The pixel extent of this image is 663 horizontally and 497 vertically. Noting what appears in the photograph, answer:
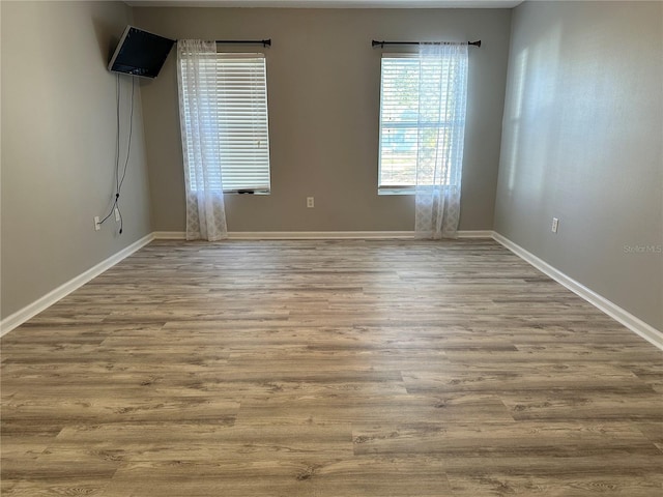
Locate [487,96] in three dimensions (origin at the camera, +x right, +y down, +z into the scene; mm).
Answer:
(1650, -1606, 4516)

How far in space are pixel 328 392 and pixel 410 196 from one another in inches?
126

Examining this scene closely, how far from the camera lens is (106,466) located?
5.08 ft

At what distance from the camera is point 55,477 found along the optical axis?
1498 millimetres

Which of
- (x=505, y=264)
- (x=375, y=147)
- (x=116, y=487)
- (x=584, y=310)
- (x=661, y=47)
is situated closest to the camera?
(x=116, y=487)

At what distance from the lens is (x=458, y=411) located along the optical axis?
1.85 metres

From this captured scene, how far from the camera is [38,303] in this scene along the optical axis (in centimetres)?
289

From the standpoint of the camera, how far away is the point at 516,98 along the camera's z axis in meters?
4.28

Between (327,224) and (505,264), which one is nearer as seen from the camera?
(505,264)

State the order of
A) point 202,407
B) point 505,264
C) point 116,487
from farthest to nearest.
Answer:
point 505,264, point 202,407, point 116,487

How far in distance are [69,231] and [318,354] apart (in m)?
2.27

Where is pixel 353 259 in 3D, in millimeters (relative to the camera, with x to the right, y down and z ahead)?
(214, 104, 4098)

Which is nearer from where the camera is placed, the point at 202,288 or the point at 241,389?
the point at 241,389

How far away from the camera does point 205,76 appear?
14.3 ft

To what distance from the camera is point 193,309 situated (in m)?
2.95

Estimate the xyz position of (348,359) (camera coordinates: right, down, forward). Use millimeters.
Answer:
(91, 592, 2268)

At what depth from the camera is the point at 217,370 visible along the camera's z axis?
2184 millimetres

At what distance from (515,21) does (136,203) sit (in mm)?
4267

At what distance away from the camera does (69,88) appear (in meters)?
3.28

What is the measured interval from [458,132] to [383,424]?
3544mm

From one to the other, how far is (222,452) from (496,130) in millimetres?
4236

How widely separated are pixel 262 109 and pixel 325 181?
3.33ft
